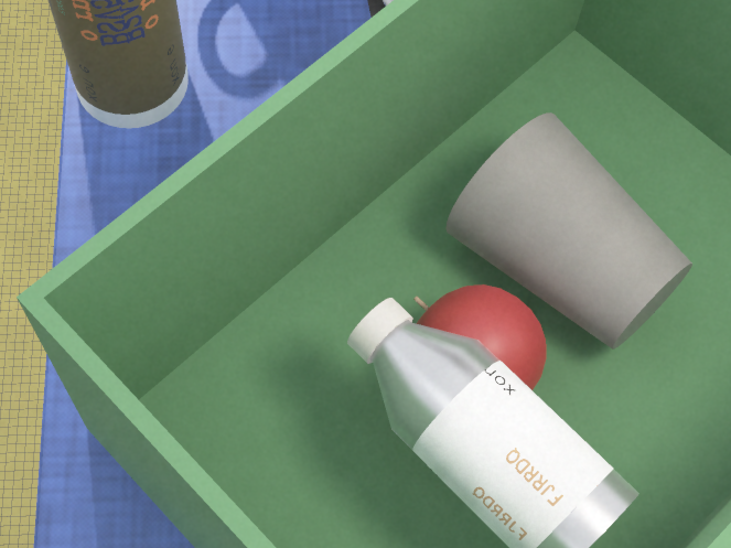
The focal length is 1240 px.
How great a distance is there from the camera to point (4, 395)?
139.4cm

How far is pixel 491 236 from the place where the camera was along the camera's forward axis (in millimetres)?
634

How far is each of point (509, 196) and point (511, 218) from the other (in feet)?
0.036

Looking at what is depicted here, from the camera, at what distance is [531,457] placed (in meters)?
0.530

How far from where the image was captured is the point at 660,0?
26.79 inches

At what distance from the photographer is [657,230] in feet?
2.059

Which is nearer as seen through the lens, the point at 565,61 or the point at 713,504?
the point at 713,504

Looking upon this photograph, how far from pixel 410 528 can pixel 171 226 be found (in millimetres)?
205

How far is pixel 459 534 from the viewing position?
24.63 inches

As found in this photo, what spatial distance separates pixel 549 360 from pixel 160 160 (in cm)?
24.7

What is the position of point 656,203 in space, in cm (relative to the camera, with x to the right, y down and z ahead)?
(16.5, -4.0, 70.9)

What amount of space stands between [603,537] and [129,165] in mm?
331

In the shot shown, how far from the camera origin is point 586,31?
75.0 centimetres

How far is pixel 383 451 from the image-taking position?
2.106 ft

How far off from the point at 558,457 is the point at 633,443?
0.429 ft

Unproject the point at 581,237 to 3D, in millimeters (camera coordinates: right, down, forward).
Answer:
(106, -18, 615)

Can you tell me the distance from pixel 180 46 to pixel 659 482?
350 mm

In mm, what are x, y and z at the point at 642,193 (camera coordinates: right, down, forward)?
(157, -46, 712)

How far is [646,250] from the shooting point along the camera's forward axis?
614 mm
